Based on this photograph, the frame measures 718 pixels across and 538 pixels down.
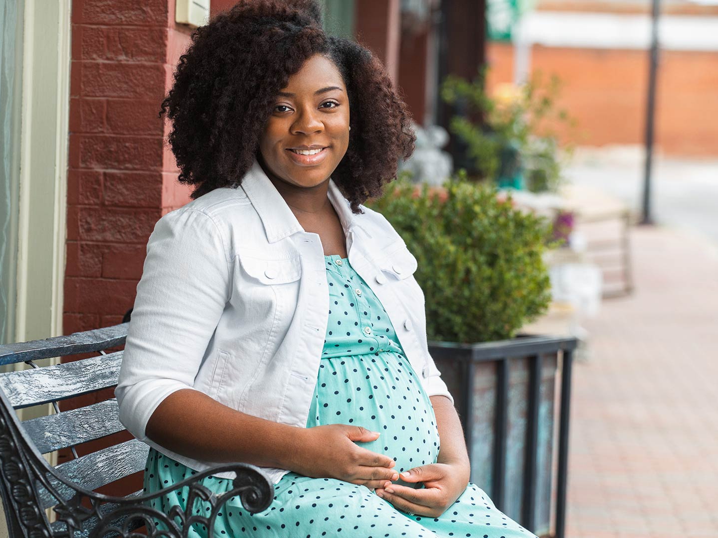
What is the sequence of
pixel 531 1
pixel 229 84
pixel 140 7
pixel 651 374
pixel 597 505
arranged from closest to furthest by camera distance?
pixel 229 84
pixel 140 7
pixel 597 505
pixel 651 374
pixel 531 1

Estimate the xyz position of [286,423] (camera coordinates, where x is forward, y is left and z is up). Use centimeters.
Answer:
(200, 14, -29)

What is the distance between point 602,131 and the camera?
1737 inches

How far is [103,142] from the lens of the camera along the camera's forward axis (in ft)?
9.70

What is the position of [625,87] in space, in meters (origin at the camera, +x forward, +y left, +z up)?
(43.61, -10.99, 7.49)

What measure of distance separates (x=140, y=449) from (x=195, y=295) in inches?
27.4

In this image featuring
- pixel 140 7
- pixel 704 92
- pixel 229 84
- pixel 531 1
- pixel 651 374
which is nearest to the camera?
pixel 229 84

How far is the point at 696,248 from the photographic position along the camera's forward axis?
1536cm

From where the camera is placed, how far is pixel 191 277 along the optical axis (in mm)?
1943

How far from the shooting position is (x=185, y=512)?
180cm

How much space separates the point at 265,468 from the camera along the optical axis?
6.42 ft

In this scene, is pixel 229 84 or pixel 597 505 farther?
pixel 597 505

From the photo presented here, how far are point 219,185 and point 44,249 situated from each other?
38.0 inches

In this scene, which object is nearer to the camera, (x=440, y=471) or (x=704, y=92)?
(x=440, y=471)

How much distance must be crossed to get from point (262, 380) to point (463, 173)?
2.08 metres

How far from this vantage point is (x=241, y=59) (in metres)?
2.07

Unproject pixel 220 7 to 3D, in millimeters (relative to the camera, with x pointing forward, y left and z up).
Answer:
(3368, 437, 828)

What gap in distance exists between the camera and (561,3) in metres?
45.0

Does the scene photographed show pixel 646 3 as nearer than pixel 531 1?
No

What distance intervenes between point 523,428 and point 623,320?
19.9 ft

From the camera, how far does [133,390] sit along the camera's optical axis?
6.27ft

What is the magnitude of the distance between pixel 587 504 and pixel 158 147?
2.59 m

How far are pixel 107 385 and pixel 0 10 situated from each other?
3.29ft
